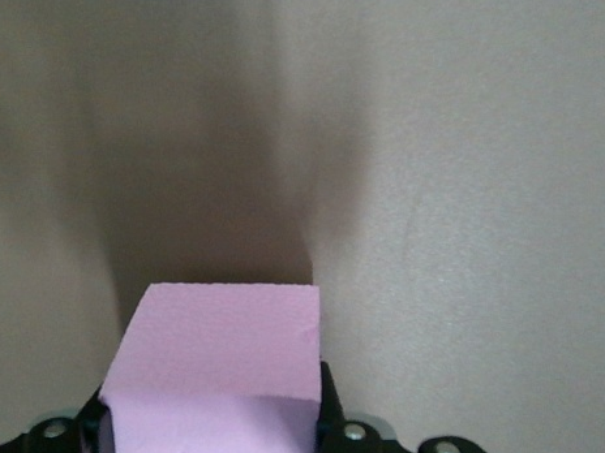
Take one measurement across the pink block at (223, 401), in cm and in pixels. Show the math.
Physical span: about 5.1 cm
Endpoints: (104, 401), (318, 401)
Span in pixels = 318 - 104 = 214 px
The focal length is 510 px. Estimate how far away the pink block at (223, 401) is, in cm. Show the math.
Depth = focal length * physical span / span in pixels = 510 * 5.1 / 214 = 12.2 cm
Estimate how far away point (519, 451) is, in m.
0.193
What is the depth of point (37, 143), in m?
0.172
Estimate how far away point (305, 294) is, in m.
0.162
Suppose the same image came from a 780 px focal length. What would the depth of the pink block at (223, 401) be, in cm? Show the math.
Depth = focal length * physical span / span in pixels = 780 * 5.1 / 214 = 18.6 cm
